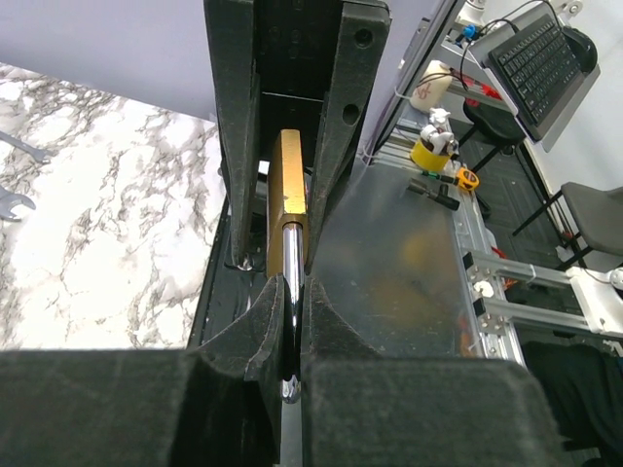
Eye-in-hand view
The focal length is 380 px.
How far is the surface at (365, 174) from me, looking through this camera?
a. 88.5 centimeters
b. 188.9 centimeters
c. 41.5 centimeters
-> a. 88.5 centimeters
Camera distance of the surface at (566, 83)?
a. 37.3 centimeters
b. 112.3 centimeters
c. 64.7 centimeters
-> c. 64.7 centimeters
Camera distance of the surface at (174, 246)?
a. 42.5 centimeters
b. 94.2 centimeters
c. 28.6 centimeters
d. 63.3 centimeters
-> d. 63.3 centimeters
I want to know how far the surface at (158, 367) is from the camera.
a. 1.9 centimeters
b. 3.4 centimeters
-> b. 3.4 centimeters
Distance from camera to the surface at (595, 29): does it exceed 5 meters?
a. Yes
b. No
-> b. No
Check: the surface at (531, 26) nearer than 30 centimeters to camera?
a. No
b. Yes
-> a. No
